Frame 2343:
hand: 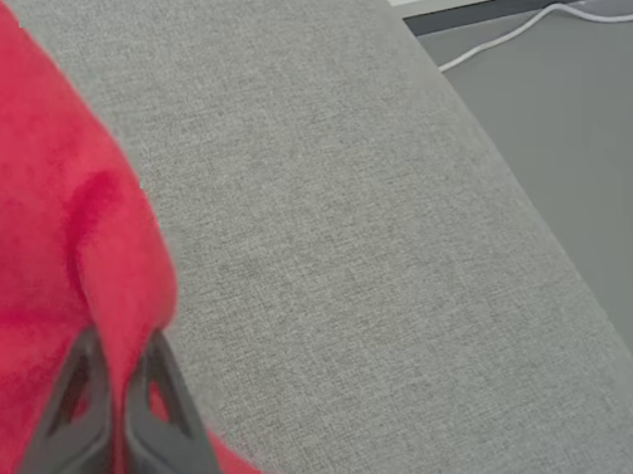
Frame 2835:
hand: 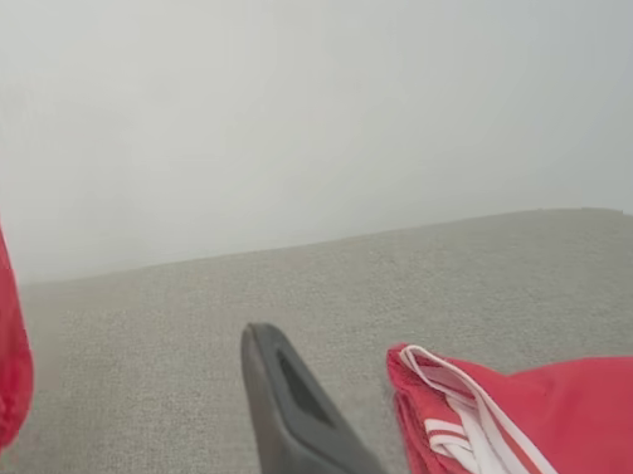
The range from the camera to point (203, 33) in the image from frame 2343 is 27.7 cm.
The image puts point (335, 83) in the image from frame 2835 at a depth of 61.6 cm.
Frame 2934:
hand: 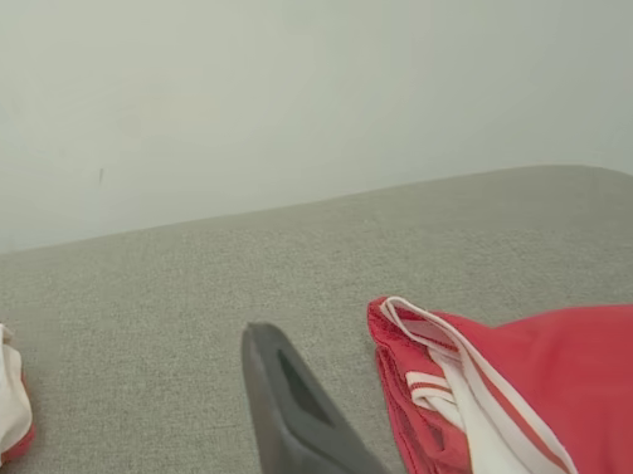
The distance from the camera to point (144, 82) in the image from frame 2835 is 57.3 cm.
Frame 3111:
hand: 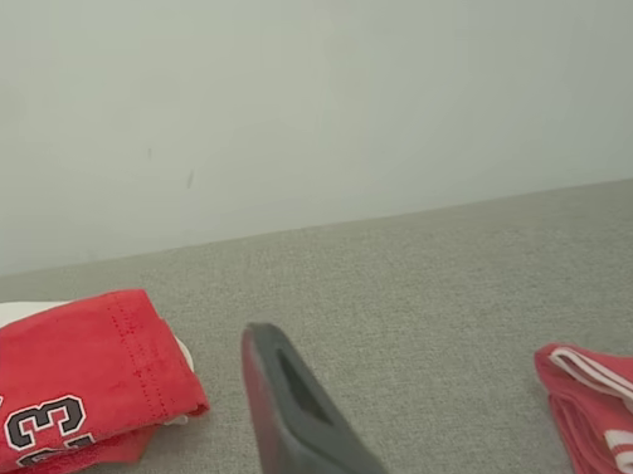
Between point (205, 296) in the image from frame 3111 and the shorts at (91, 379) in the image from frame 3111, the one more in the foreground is the shorts at (91, 379) in the image from frame 3111.
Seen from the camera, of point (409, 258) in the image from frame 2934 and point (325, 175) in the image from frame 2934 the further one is point (325, 175) in the image from frame 2934.
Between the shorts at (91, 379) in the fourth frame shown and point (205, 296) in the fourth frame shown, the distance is 14.5 cm.
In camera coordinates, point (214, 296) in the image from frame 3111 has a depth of 37.1 cm.
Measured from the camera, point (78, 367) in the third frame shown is 30.6 cm away.
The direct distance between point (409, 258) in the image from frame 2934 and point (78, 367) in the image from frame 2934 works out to 21.1 cm.
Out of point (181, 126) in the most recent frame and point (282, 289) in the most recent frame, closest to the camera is point (282, 289) in the most recent frame.
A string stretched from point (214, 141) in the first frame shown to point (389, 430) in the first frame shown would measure 12.4 cm.
